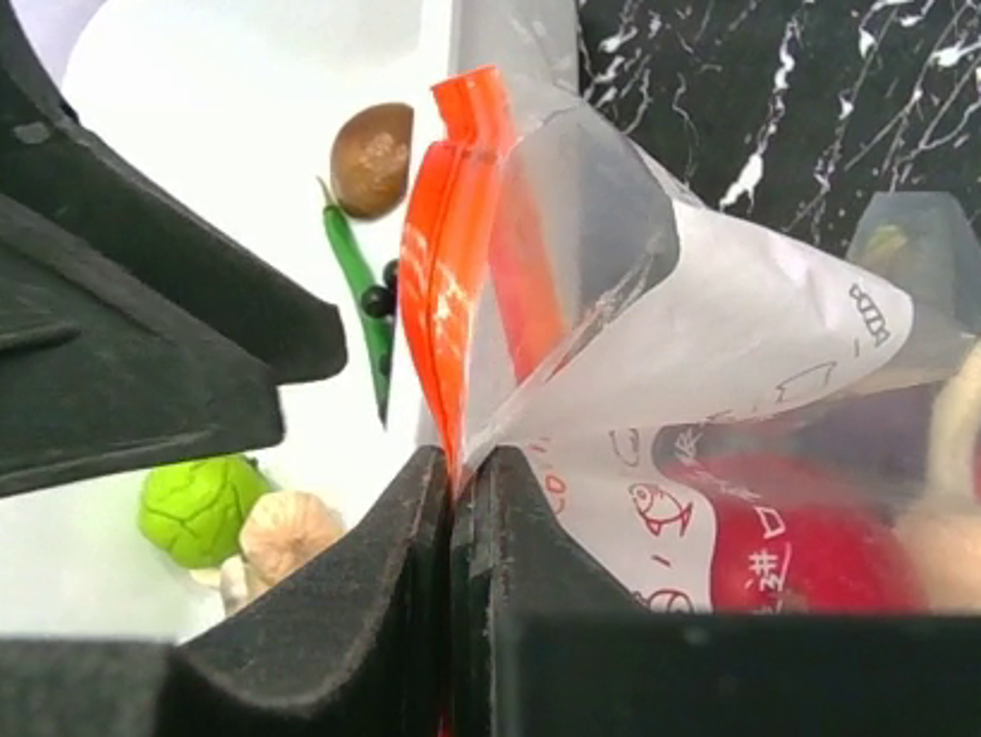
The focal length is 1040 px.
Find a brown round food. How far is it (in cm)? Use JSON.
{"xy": [369, 147], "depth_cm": 61.3}
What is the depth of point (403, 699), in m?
0.092
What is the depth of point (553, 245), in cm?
13.5
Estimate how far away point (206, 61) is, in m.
0.654
